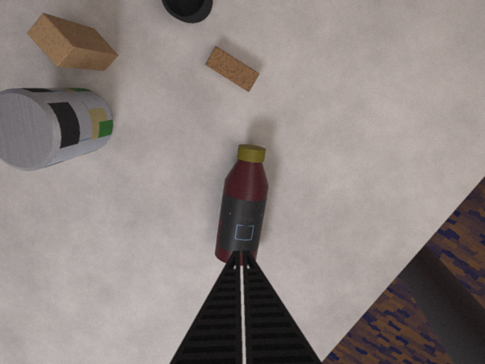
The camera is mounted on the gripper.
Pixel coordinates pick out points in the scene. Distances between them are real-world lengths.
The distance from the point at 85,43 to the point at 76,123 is 0.076 m.
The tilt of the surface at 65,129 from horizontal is 90°.
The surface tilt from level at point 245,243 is 24°.
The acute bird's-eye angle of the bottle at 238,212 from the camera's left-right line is 82°.
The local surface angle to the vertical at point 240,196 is 84°.
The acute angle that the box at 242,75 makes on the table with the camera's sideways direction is 31°.
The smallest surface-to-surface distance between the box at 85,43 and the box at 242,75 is 0.101 m.
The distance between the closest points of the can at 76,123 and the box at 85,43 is 0.026 m.
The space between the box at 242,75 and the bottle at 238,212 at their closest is 0.056 m.
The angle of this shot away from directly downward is 16°.
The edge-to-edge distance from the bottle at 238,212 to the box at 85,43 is 0.166 m.
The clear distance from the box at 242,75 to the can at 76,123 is 0.124 m.
